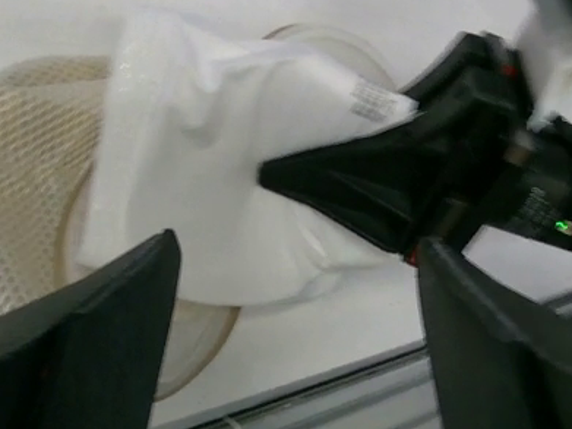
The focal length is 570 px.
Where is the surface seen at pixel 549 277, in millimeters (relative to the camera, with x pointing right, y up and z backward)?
(252, -60, -536)

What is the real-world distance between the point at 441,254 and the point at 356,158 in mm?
142

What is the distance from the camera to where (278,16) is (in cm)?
41.9

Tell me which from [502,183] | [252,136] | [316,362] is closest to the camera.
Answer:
[502,183]

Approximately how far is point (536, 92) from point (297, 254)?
0.139 meters

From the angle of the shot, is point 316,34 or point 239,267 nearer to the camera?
point 239,267

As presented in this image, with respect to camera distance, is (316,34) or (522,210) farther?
(316,34)

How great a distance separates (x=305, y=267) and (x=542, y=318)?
8.45 inches

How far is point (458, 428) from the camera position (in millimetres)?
108

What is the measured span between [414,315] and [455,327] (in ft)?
1.192

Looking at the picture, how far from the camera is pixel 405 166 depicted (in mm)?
262

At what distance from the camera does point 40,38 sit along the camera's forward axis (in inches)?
13.56

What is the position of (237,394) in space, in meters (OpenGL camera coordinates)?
(-0.031, -0.118, -0.388)

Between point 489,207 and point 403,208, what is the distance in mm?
43

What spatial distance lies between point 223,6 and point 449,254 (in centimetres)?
32.3

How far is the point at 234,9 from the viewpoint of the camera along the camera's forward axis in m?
0.403

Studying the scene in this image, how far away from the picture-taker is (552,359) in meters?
0.071

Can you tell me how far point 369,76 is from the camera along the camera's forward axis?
45.1 cm

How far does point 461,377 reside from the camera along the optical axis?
0.346ft

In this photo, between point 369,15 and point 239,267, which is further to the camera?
point 369,15

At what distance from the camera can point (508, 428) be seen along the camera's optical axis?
0.258 feet

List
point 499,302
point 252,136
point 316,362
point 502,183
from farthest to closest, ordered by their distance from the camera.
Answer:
point 316,362
point 252,136
point 502,183
point 499,302

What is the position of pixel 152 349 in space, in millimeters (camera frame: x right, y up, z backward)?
(-29, -30, -131)
